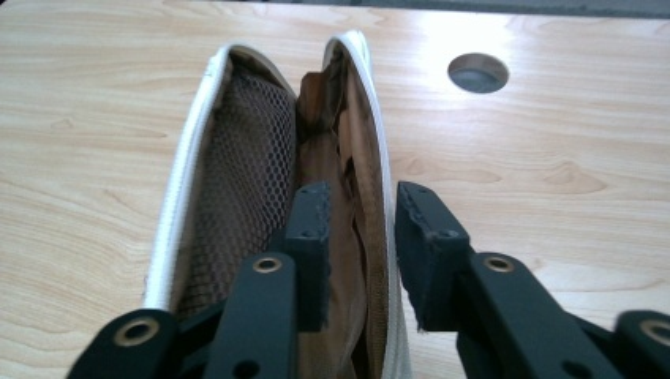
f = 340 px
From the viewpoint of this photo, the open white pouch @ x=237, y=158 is 15.5 centimeters away.
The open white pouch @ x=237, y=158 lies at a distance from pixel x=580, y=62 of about 29.9 centimeters.
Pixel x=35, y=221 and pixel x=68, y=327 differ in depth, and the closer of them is pixel x=68, y=327.
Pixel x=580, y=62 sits 28.7 centimeters from the camera.
